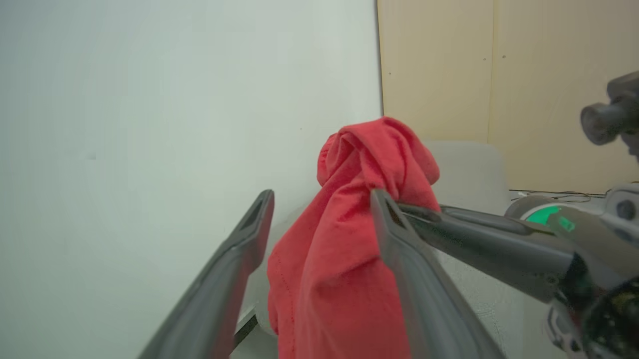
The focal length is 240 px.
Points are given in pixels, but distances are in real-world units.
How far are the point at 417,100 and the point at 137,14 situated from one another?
1.178m

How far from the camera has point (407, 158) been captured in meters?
0.142

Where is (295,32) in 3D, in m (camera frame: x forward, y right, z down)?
(0.811, -0.081, -0.542)

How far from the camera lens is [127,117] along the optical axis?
17.12 inches

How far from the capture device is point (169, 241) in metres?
0.516

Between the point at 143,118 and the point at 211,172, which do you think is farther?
the point at 211,172

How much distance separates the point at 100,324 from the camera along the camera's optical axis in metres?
0.413

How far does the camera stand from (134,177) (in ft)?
1.483

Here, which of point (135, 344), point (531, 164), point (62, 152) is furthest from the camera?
point (531, 164)

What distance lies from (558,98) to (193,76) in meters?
1.432

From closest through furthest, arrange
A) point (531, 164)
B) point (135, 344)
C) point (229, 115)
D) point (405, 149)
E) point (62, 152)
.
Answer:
point (405, 149) < point (62, 152) < point (135, 344) < point (229, 115) < point (531, 164)

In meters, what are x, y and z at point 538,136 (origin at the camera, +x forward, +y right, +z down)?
(1.096, 1.023, -0.258)

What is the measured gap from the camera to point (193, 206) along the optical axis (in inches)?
21.97

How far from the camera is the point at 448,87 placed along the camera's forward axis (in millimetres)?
1170

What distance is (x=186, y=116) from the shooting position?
53.2 cm

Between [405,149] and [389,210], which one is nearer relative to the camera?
[389,210]

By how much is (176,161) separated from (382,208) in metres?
0.539

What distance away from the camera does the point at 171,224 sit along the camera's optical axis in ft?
1.697

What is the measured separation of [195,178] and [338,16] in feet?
3.005

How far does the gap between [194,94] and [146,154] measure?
17.4cm

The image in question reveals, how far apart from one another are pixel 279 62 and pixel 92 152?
56.4 centimetres

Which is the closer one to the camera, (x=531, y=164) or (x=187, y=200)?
(x=187, y=200)

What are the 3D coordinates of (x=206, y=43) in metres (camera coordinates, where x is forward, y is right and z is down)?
(0.556, -0.265, -0.348)
